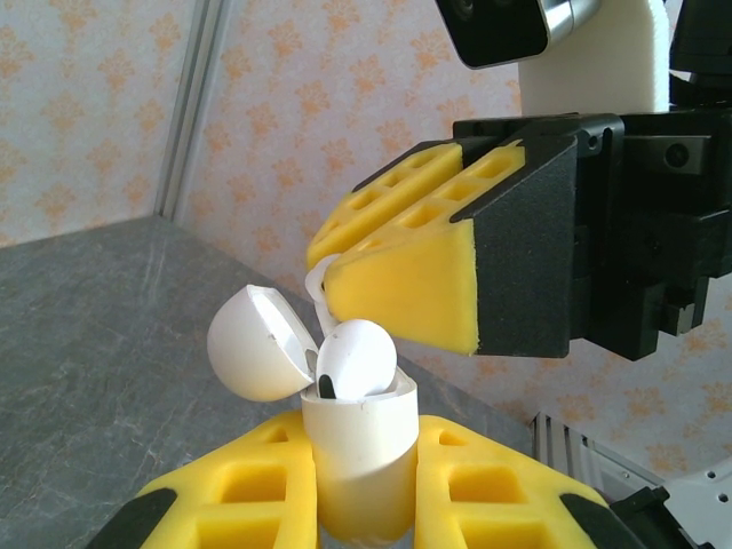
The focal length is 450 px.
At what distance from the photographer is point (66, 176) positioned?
2.031 feet

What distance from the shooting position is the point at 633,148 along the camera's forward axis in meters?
0.123

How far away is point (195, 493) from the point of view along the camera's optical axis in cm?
6.1

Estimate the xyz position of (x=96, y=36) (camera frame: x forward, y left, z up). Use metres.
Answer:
(0.560, 0.332, 0.301)

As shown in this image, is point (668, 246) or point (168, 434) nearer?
point (668, 246)

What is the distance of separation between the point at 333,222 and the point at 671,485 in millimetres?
381

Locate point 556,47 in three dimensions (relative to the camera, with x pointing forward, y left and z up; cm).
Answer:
(14.5, -6.4, 7.4)

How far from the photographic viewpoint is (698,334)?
1.939 feet

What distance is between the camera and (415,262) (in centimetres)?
10.6

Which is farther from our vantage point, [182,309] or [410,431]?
[182,309]

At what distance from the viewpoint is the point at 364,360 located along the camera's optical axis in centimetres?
8.0

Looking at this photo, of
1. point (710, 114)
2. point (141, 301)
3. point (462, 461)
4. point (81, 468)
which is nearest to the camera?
point (462, 461)

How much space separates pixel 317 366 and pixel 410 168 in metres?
0.087

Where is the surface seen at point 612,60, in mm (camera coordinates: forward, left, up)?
(131, -74, 63)

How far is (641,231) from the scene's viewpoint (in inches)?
4.74

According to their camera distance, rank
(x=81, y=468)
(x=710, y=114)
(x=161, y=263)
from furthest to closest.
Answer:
(x=161, y=263)
(x=81, y=468)
(x=710, y=114)

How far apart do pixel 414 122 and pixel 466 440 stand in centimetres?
61.8

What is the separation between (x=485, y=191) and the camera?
10.8 centimetres

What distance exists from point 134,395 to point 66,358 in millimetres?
80

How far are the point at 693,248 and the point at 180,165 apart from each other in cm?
79.1

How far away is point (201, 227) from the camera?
82.2cm

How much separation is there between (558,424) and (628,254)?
0.651 m

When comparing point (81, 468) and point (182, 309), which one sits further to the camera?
point (182, 309)
